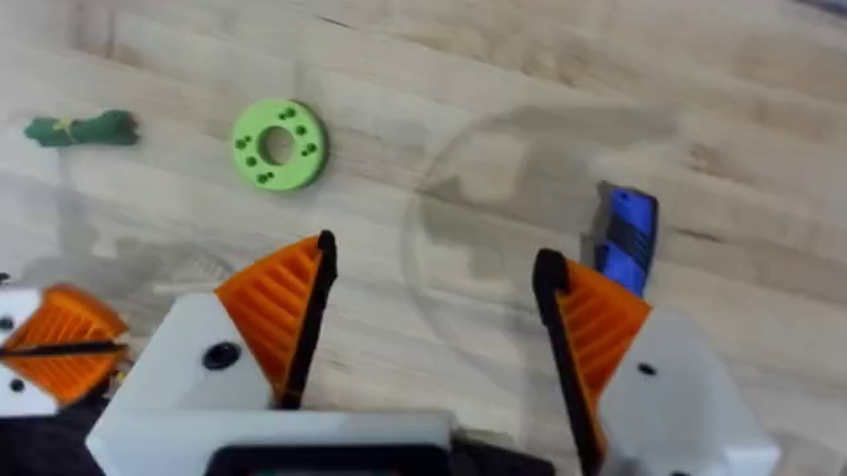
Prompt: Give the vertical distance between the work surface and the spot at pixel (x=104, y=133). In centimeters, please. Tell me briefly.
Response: It's 2.4 centimeters up.

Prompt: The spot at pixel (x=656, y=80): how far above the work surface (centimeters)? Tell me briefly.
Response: Its height is 0.0 centimeters.

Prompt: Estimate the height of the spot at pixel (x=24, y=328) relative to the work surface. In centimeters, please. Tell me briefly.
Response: Its height is 17.6 centimeters.

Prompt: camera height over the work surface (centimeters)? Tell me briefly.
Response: It's 47.3 centimeters up.

